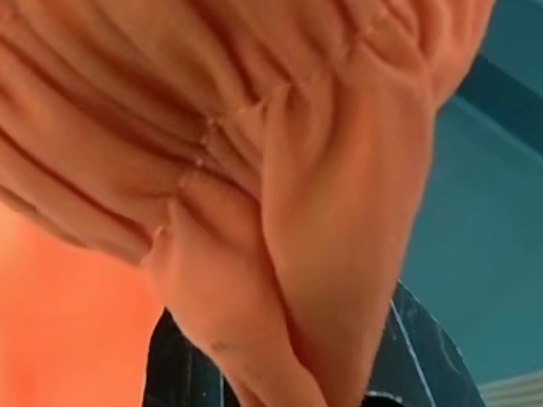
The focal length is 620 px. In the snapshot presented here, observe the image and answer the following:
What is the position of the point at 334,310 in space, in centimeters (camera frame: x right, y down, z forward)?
(0.6, 1.1, 6.3)

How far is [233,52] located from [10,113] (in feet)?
0.082

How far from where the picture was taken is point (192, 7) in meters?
0.064

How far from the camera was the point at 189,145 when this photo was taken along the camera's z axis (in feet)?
0.214

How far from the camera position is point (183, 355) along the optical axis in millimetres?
64

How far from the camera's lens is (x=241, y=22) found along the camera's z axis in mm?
63

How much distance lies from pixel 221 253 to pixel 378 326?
0.018 metres

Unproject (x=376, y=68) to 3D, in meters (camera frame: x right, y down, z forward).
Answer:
(0.010, -0.014, 0.062)

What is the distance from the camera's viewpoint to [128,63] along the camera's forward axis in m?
0.064

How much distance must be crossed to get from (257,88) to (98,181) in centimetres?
2.0

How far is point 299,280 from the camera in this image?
6.3 centimetres

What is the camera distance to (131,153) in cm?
6.5

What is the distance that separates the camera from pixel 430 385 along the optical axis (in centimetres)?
6.2

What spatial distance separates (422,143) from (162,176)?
0.027 meters

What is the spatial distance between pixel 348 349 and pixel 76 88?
1.55 inches

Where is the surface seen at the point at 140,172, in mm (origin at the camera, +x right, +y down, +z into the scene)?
(-14, -3, 66)

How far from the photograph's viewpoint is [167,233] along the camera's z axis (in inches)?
2.63
